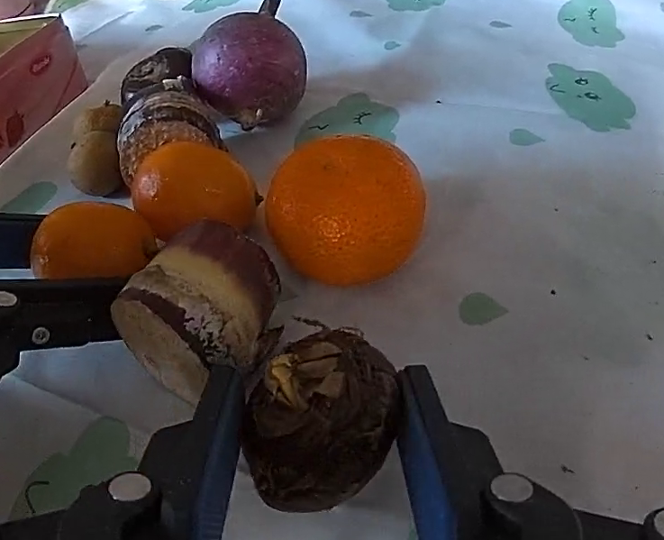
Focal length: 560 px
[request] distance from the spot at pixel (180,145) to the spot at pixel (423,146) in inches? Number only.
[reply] 4
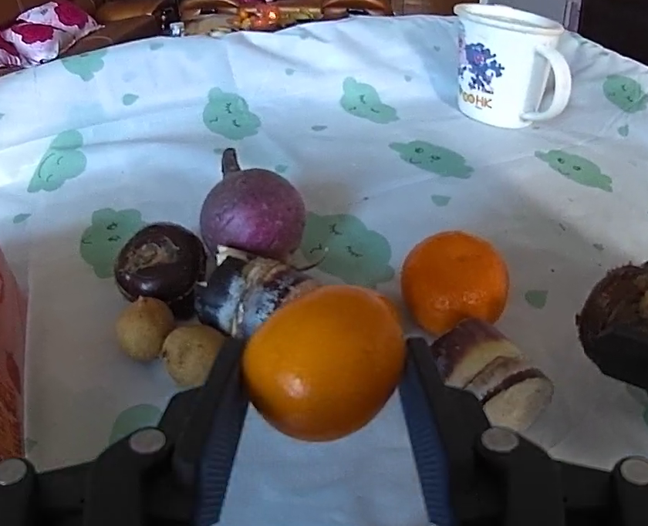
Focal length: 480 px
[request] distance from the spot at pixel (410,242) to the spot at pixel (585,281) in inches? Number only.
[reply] 4
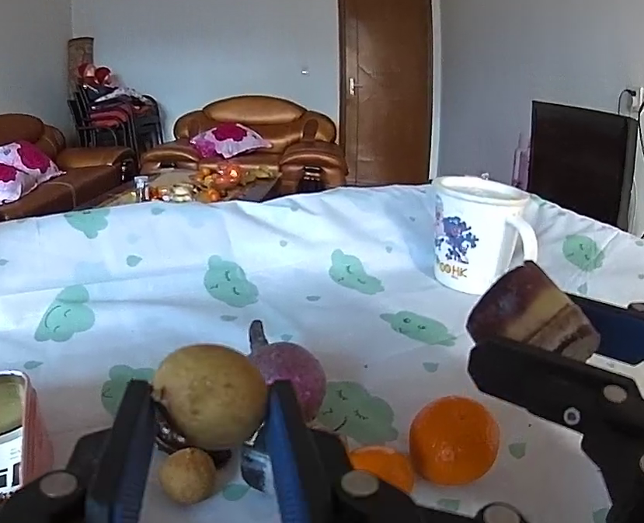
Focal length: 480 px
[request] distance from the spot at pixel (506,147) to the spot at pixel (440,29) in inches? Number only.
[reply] 64
